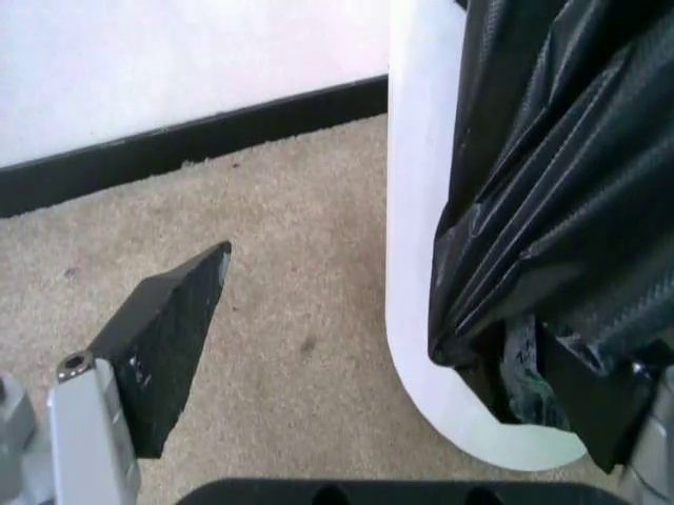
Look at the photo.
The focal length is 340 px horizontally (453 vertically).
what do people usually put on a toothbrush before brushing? a bit of toothpaste
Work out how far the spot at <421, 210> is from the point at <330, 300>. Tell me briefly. 19.4cm or so.
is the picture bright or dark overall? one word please bright
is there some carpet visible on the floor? yes, there's beige carpet on the floor.
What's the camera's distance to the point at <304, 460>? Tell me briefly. The point at <304, 460> sits about 28.7cm away.
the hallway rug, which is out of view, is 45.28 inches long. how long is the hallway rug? the hallway rug is 45.28 inches long.
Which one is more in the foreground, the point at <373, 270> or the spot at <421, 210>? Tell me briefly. The spot at <421, 210> is the nearer one.
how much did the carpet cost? i can't tell the carpet's price from a photo.
